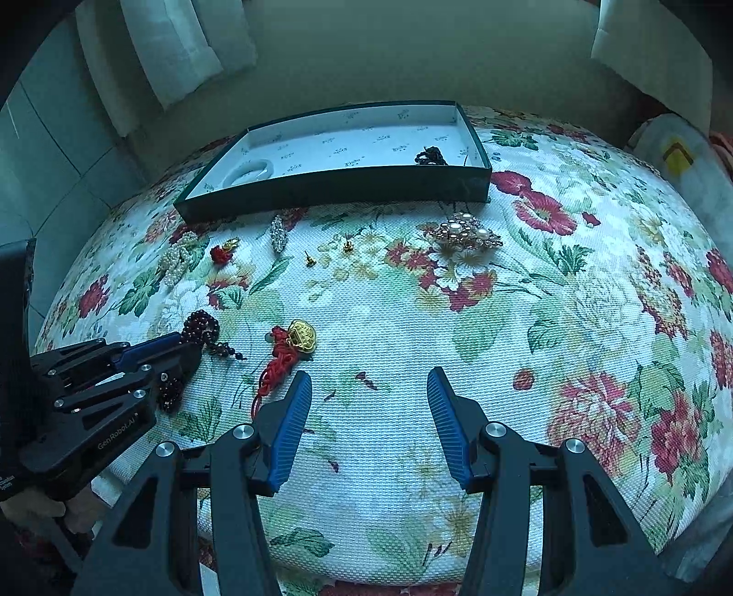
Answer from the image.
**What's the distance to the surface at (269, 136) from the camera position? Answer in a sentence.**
The distance from the camera to the surface at (269, 136) is 371 millimetres.

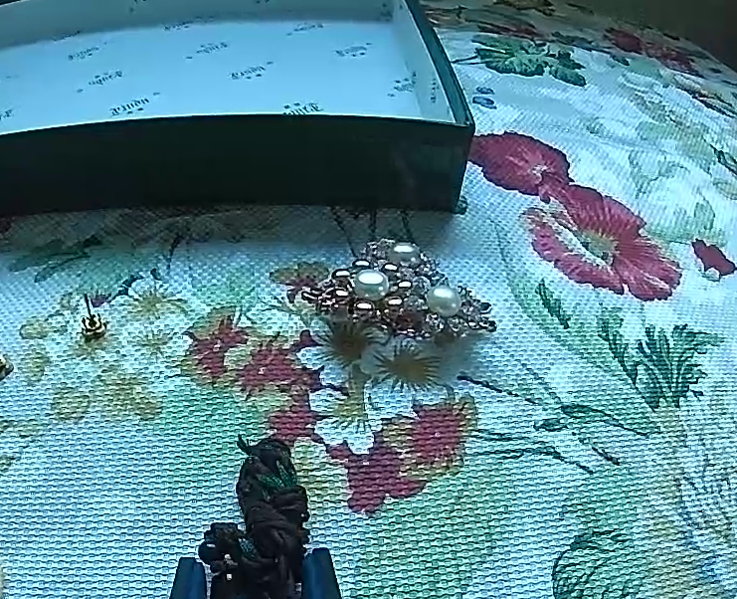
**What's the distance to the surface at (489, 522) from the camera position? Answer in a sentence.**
The distance from the camera to the surface at (489, 522) is 135 millimetres.

